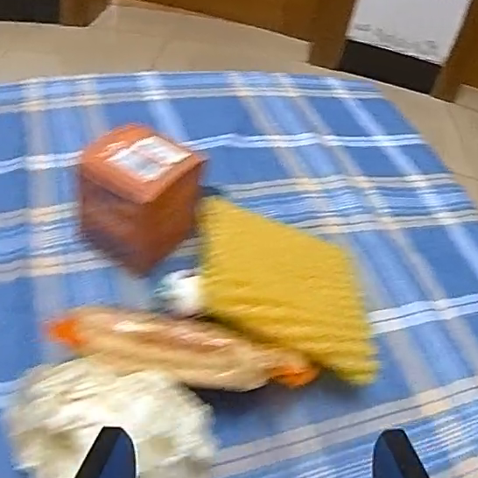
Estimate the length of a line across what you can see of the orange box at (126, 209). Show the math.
Real size ≈ 5.9 cm
Edge pixels: (105, 251), (165, 138)
Apparent size = sqrt((165 - 105)^2 + (251 - 138)^2) = 128 px
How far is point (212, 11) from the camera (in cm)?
183.3
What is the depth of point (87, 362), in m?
0.17
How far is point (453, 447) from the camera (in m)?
0.22
